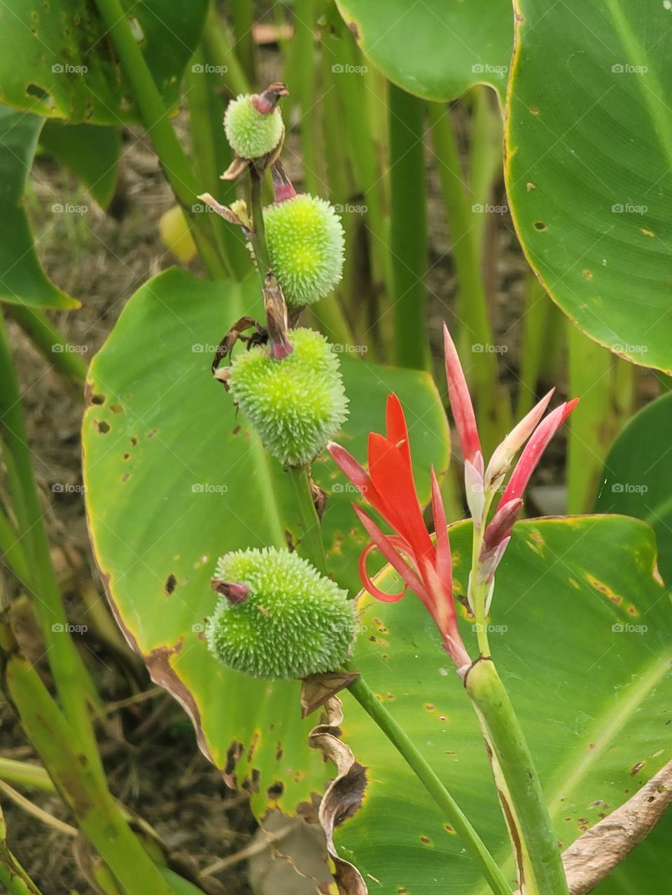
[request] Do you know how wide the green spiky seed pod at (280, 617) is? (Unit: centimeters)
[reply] 2.5 cm
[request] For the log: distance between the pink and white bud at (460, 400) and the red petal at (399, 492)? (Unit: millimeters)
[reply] 23 mm
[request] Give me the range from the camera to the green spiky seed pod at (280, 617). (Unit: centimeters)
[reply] 28.4 cm
